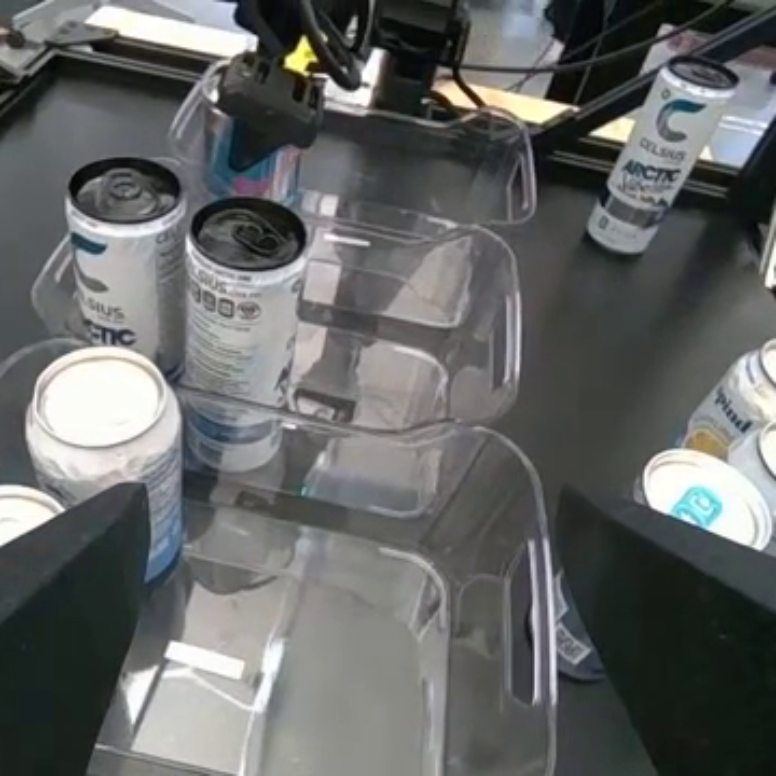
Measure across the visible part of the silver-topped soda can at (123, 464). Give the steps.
True span: about 6.0 cm
Edges: (36, 466), (180, 463)
Span in pixels = sqrt((180 - 36)^2 + (466 - 463)^2) = 144 px
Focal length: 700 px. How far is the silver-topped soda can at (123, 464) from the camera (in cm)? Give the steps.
Distance from the camera = focal length * true span / span in pixels = 700 * 6.0 / 144 = 29.2 cm
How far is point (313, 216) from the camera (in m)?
0.61
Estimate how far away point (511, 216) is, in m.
0.50
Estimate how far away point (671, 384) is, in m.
0.52
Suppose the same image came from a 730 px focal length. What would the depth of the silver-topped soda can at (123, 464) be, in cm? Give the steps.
Distance from the camera = focal length * true span / span in pixels = 730 * 6.0 / 144 = 30.4 cm
